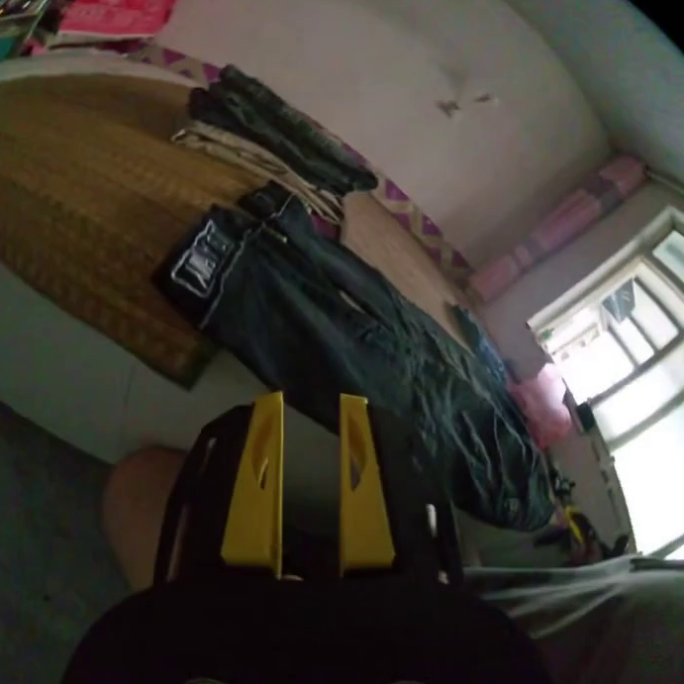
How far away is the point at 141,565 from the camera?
0.271m

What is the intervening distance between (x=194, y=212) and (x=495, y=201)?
3.049 m

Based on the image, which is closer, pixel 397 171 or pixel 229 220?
pixel 229 220

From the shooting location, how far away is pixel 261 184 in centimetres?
56.0

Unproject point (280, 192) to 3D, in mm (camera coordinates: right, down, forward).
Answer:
(-120, -314, 536)

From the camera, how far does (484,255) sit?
9.372 ft

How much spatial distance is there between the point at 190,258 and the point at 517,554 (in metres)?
2.067

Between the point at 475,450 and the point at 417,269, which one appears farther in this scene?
the point at 417,269

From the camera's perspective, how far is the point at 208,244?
0.251m

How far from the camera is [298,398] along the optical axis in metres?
0.303

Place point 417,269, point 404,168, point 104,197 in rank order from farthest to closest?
point 404,168 > point 417,269 > point 104,197

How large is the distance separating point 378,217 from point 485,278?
1.597m

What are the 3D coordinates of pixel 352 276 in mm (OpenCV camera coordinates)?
(23, -137, 583)

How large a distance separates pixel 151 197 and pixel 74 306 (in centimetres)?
16.5

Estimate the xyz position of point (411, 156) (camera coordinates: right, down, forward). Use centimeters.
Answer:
(65.6, -172.8, 229.5)

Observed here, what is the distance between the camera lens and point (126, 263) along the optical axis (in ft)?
0.695

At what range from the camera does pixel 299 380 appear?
0.305 meters

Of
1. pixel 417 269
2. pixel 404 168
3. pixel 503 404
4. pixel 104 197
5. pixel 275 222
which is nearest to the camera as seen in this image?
pixel 104 197

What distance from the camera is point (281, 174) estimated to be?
61.7cm

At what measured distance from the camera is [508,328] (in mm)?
2411

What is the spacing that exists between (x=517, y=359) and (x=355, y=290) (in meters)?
2.228

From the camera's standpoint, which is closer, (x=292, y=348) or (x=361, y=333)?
(x=292, y=348)

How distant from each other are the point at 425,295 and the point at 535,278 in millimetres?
2132
